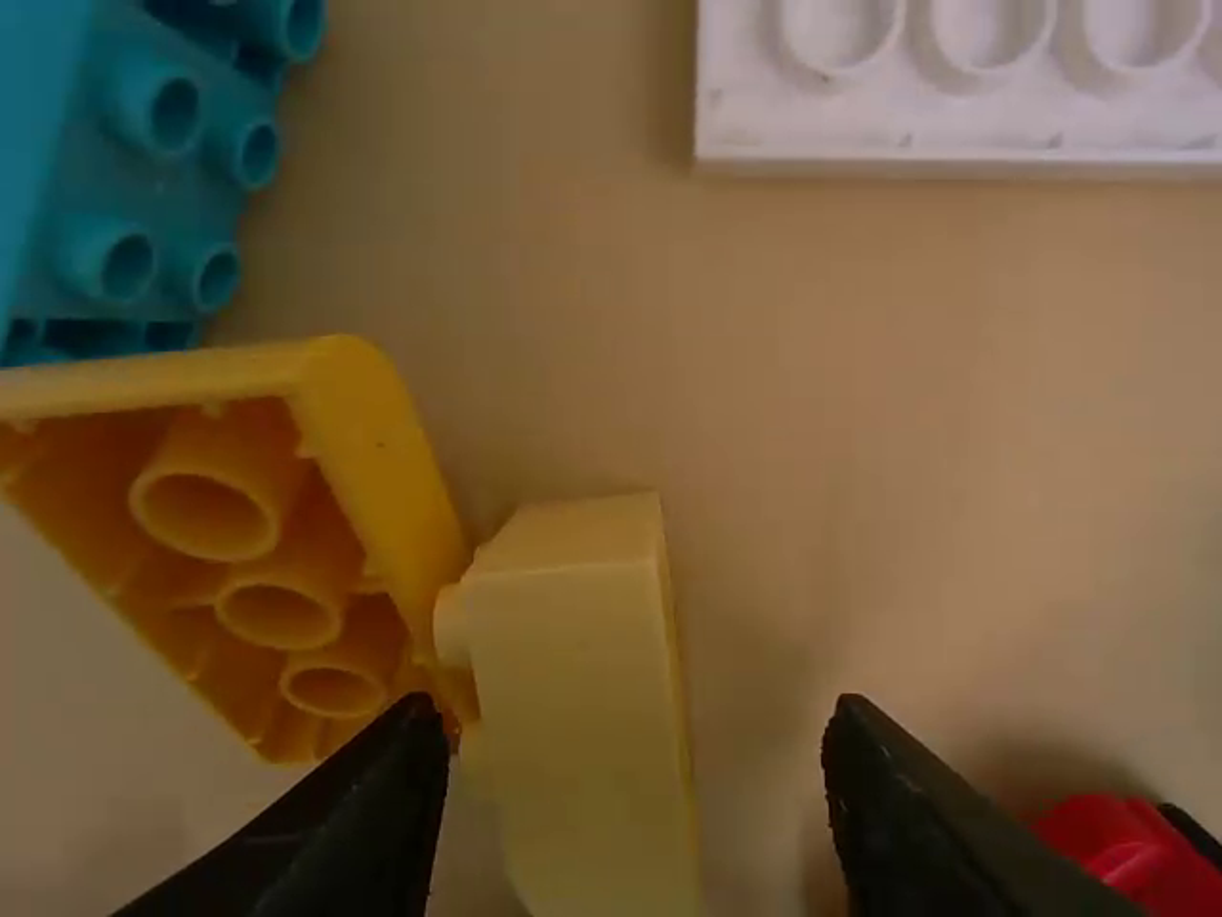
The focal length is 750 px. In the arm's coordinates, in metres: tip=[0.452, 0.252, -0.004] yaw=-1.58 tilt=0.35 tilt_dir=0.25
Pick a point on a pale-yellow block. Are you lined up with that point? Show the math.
Pale-yellow block: at (583, 726)
Spot straight below the gripper: (631, 736)
Error right in the image ≈ -0.004 m
Error up in the image ≈ 0.008 m
Image right, in the arm's axes = (cos(yaw), sin(yaw)) = (cos(-1.58), sin(-1.58)) = (-0.009, -1.000)
Image up, in the arm's axes = (-sin(yaw), cos(yaw)) = (1.000, -0.009)
Move = error right × image right + error up × image up = -0.004 × (-0.009, -1.000) + 0.008 × (1.000, -0.009) = (0.008, 0.004) m
Target = tip + move = (0.452, 0.252) + (0.008, 0.004) = (0.460, 0.256) m
Distance to move = √(0.008² + 0.004²) = 0.009 m
Lined up (within 0.02 m)? 0.009 < 0.02, so yes
